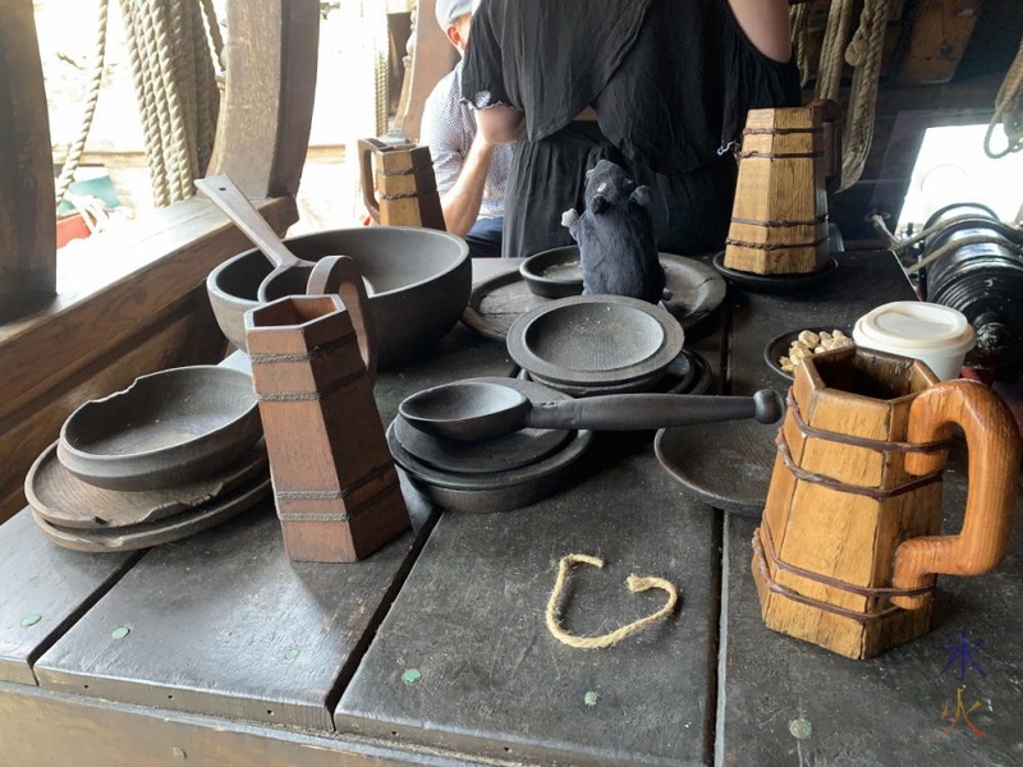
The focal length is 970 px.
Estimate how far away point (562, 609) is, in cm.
63.9
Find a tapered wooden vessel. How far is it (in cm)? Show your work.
Pixel: (322, 431)
Edge pixels: (292, 295), (351, 561)
Span in pixels = √((351 − 292)² + (561 − 295)²) = 272 px
Actual span ≈ 18.7 cm
Depth = focal length × actual span / span in pixels = 970 × 18.7 / 272 = 66.7 cm
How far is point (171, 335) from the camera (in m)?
1.231
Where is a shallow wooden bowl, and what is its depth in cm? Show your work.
Pixel: (163, 430)
Edge pixels: (60, 458), (255, 404)
Span in pixels = √((255 − 60)² + (458 − 404)²) = 202 px
Actual span ≈ 16.4 cm
Depth = focal length × actual span / span in pixels = 970 × 16.4 / 202 = 78.8 cm
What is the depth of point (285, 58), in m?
1.294
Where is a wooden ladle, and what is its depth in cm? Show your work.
Pixel: (590, 412)
Edge pixels: (402, 412), (781, 408)
Span in pixels = √((781 − 402)² + (412 − 408)²) = 379 px
Actual span ≈ 28.7 cm
Depth = focal length × actual span / span in pixels = 970 × 28.7 / 379 = 73.5 cm
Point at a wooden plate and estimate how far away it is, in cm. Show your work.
Pixel: (521, 299)
Edge pixels: (467, 307), (725, 284)
Span in pixels = √((725 − 467)² + (307 − 284)²) = 259 px
Actual span ≈ 28.4 cm
Depth = focal length × actual span / span in pixels = 970 × 28.4 / 259 = 106.4 cm
